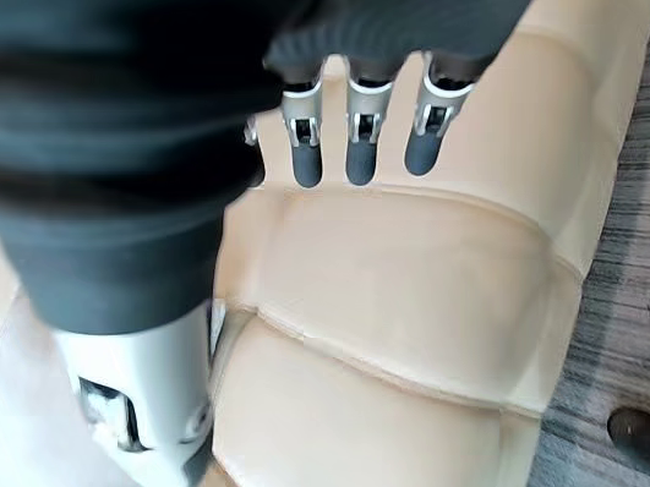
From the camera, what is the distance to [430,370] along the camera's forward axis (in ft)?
1.072

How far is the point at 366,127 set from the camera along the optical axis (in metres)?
0.162

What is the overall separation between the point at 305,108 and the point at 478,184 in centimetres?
25.2

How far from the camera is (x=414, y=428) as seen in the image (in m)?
0.317

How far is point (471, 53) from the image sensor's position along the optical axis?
10.1 cm

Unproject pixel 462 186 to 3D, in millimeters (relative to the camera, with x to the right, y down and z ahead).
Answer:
(117, -49, 352)

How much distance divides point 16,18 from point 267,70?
0.120ft

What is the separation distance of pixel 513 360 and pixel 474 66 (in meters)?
0.352

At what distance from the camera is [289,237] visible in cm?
43.0

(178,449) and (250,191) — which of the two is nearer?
(178,449)

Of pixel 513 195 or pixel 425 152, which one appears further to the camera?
pixel 513 195

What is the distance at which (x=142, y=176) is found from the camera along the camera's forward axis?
0.159ft

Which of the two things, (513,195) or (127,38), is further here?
(513,195)

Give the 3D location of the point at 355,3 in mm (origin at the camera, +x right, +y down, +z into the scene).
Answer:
(5, -44, 74)

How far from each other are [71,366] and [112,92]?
4.8 centimetres

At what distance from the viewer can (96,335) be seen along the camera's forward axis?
5.7 centimetres

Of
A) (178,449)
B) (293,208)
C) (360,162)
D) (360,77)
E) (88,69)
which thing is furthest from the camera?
(293,208)

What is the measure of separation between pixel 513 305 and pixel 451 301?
8.1cm

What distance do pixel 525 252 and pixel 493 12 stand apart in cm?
34.5

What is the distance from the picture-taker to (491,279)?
0.357 meters

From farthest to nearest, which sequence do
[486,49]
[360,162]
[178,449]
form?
[360,162] > [486,49] > [178,449]

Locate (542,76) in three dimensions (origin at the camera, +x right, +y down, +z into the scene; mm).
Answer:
(196, -151, 381)

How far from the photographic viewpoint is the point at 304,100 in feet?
0.452
